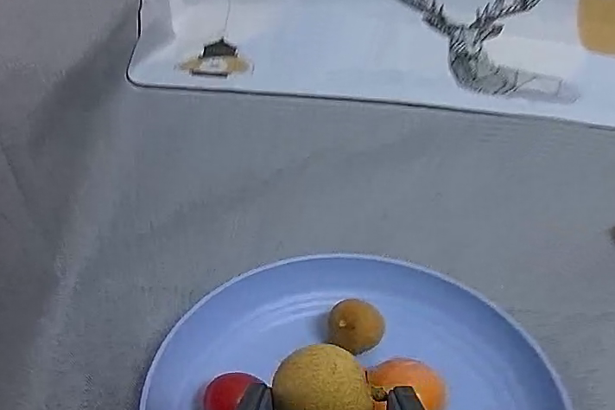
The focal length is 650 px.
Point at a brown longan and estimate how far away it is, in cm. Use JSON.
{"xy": [355, 325], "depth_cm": 31.2}
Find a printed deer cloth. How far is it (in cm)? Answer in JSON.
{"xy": [483, 14], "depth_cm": 59.5}
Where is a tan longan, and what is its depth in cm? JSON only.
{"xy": [323, 396], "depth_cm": 14.1}
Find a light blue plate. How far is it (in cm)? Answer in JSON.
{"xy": [466, 325], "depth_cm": 32.6}
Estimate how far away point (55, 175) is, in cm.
32.7
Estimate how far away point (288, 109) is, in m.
0.482
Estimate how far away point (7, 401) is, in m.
0.263
